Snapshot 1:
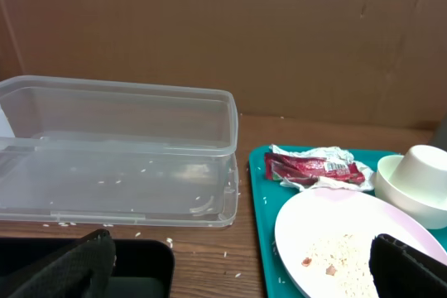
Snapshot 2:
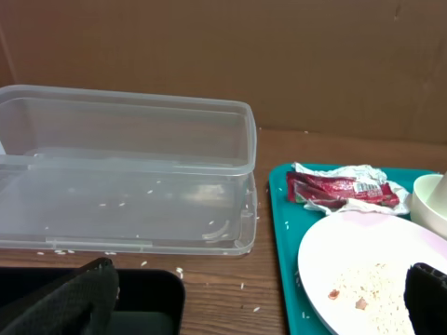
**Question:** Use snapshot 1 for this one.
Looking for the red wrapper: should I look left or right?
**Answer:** right

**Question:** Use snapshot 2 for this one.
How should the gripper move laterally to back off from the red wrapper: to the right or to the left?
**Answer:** left

